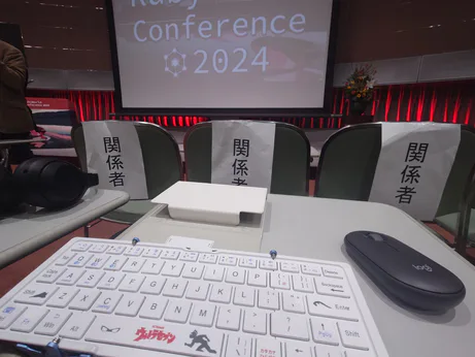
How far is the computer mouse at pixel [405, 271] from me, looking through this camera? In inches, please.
7.7 in.
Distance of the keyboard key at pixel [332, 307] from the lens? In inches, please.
7.0 in.
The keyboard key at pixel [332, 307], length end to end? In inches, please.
1.3 in.
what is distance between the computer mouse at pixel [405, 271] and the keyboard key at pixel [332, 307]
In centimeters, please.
6.2 cm.
